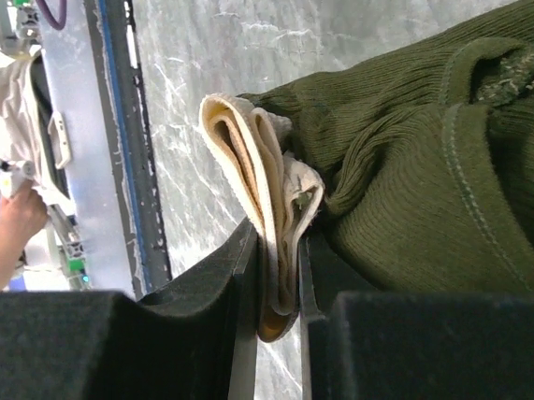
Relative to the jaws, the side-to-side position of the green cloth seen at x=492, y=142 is 4 centimetres right.
